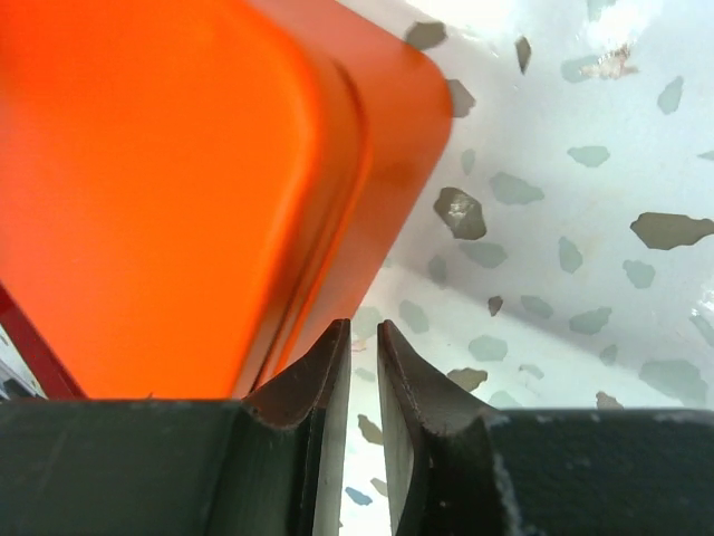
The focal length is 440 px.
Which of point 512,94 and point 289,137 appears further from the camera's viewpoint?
point 512,94

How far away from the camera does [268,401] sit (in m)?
0.08

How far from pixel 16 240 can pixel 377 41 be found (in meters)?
0.18

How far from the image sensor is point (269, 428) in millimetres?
42

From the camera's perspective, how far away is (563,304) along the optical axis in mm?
146

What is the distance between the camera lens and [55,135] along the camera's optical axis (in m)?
0.14

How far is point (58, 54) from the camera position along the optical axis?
12.9 cm

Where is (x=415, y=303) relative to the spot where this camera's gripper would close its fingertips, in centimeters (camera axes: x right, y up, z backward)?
(2.2, 0.6, -3.0)

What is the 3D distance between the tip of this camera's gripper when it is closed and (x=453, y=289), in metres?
0.04

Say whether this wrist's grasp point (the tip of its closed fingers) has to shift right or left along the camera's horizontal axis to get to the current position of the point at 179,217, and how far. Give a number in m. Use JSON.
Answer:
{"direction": "left", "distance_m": 0.049}

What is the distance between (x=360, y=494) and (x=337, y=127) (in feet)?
0.72

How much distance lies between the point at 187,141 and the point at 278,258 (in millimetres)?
38

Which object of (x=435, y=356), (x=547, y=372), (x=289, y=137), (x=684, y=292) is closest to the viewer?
(x=289, y=137)

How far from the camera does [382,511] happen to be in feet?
0.81

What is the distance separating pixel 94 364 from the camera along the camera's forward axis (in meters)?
0.18

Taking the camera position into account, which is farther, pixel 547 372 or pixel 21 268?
pixel 21 268

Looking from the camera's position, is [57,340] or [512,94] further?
[57,340]

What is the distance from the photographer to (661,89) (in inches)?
4.40

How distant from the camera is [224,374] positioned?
0.414 ft

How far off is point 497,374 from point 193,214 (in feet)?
0.41

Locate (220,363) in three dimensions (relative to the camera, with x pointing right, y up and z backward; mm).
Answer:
(-42, -25, -126)

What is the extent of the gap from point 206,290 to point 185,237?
0.051 ft

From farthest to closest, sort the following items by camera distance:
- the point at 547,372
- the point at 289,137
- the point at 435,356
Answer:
the point at 435,356, the point at 547,372, the point at 289,137

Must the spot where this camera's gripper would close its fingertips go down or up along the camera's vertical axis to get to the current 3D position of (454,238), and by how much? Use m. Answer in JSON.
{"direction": "up", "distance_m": 0.031}

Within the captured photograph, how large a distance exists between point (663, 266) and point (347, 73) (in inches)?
4.10

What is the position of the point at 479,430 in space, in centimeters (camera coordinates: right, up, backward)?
(0.9, -1.2, -3.4)

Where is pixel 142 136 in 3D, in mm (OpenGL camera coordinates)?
(-61, 38, -118)
